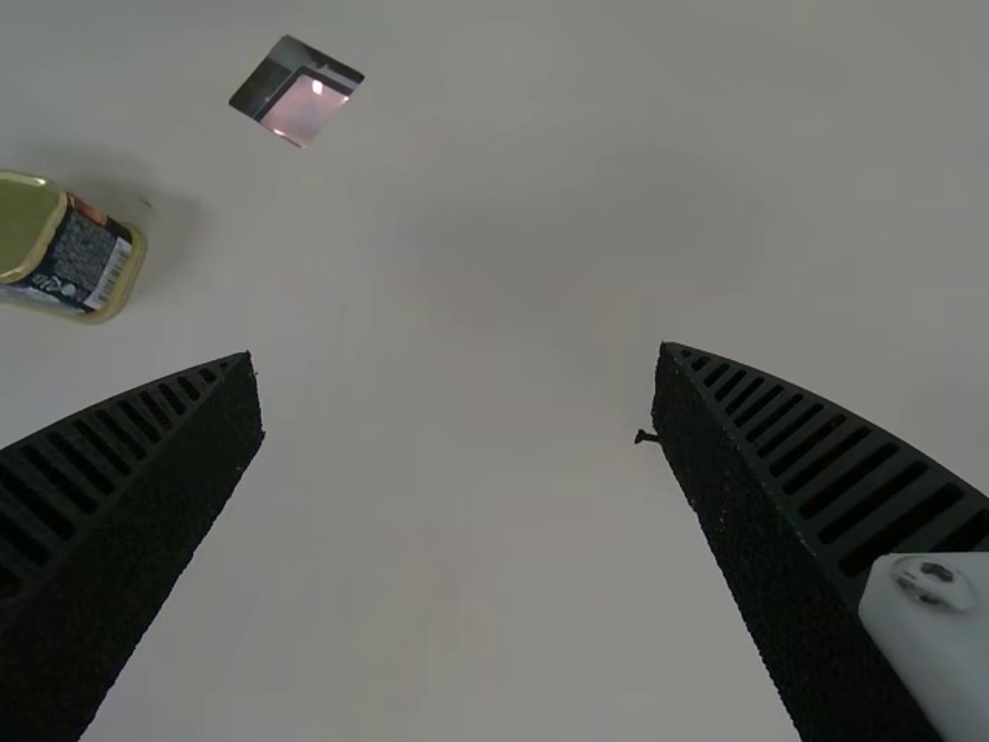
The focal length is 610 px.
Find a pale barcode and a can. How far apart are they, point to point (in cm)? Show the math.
Pale barcode: pixel (115, 266), depth ≈ 29.8 cm
Can: pixel (70, 258), depth ≈ 27.2 cm
Gap across the image ≈ 0.5 cm
Depth gap = 29.8 - 27.2 = 2.6 cm
Straight-line distance = sqrt(gap across the image^2 + depth gap^2) = sqrt(0.5^2 + 2.6^2) = 2.6 cm
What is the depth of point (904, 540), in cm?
7.0
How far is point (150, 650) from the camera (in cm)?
25.5
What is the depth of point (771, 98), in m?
0.269
